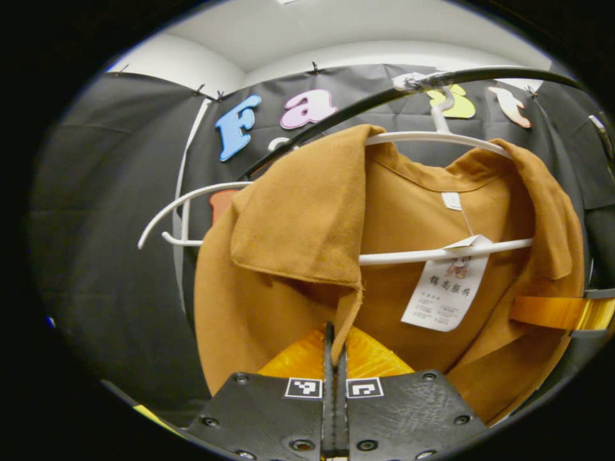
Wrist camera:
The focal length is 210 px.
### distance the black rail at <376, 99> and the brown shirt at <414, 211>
roughly 132 millimetres

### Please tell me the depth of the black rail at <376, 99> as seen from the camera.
roughly 148 millimetres

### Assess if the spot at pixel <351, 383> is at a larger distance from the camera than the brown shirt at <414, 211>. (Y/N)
N

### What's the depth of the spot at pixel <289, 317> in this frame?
roughly 114 millimetres

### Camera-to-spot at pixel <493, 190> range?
roughly 109 millimetres

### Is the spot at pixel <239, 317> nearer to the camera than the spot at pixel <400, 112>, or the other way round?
the spot at pixel <239, 317>

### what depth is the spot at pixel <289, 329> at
roughly 113 millimetres

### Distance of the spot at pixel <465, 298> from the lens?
roughly 97 millimetres

